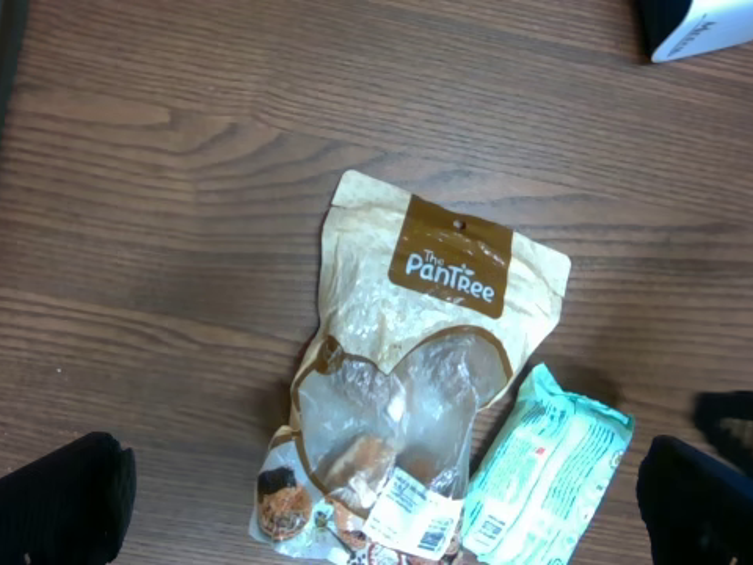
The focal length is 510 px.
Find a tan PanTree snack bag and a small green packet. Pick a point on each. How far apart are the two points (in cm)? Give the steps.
Tan PanTree snack bag: pixel (443, 287), depth ≈ 28.6 cm
Small green packet: pixel (551, 462), depth ≈ 30.3 cm
Gap across the image ≈ 12.4 cm
Depth gap = 30.3 − 28.6 = 1.7 cm
Total distance = √(gap across the image² + depth gap²) = √(12.4² + 1.7²) = 12.5 cm
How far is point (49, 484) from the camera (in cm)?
7.4
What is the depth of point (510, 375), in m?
0.300
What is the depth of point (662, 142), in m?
0.332
